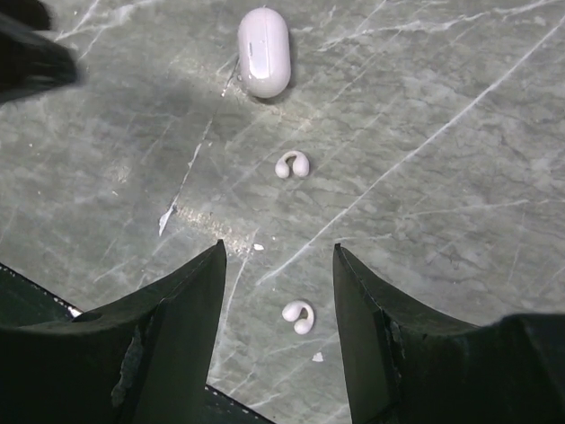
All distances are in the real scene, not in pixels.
The point at (67, 259) from the point at (525, 188), distance? Reply in plain English.
The point at (67, 259) and the point at (525, 188) sit about 39.8 centimetres from each other.
The point at (101, 262) from the point at (350, 204), distance? Reply in plain English.
The point at (101, 262) and the point at (350, 204) sit about 23.2 centimetres from each other.
The point at (233, 120) from the point at (150, 291), distance? Reply in plain English.
The point at (233, 120) and the point at (150, 291) sit about 22.4 centimetres from each other.
